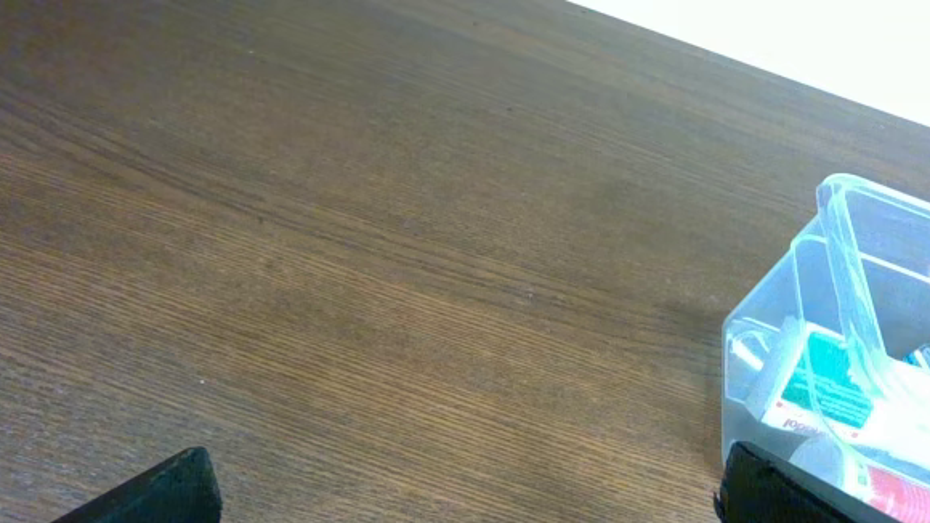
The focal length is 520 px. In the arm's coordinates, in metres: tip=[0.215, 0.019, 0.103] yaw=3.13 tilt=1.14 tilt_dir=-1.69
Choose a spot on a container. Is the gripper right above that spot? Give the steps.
Container: at (877, 406)
Where the gripper would land: below the picture
Offset right in the picture ≈ 0.140 m
Offset up in the picture ≈ 0.042 m
Picture right, in the arm's axes = (cos(yaw), sin(yaw)) = (cos(3.13), sin(3.13)) = (-1.000, 0.012)
Picture up, in the arm's axes = (-sin(yaw), cos(yaw)) = (-0.012, -1.000)
Move = offset right × picture right + offset up × picture up = 0.140 × (-1.000, 0.012) + 0.042 × (-0.012, -1.000) = (-0.141, -0.040) m
New position = tip + move = (0.215, 0.019) + (-0.141, -0.040) = (0.074, -0.021) m
Length of the move = √((-0.141)² + (-0.040)²) = 0.147 m
Lined up (within 0.02 m)? 0.147 ≥ 0.02, so no
